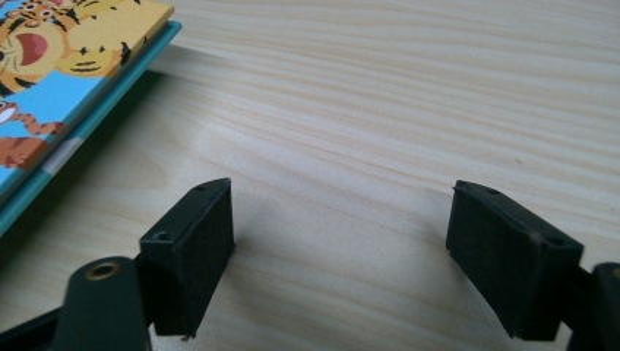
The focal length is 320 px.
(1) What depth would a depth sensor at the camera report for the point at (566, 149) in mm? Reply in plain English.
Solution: The z-distance from the camera to the point at (566, 149) is 123 mm.
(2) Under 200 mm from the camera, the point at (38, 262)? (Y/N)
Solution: Y.
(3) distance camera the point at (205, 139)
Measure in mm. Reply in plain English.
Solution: The distance from the camera to the point at (205, 139) is 126 mm.
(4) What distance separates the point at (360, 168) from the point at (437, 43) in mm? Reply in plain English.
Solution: The distance from the point at (360, 168) to the point at (437, 43) is 85 mm.
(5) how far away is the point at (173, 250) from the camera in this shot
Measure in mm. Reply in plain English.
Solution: The depth at the point at (173, 250) is 58 mm.
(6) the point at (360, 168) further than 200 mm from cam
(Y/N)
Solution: N.
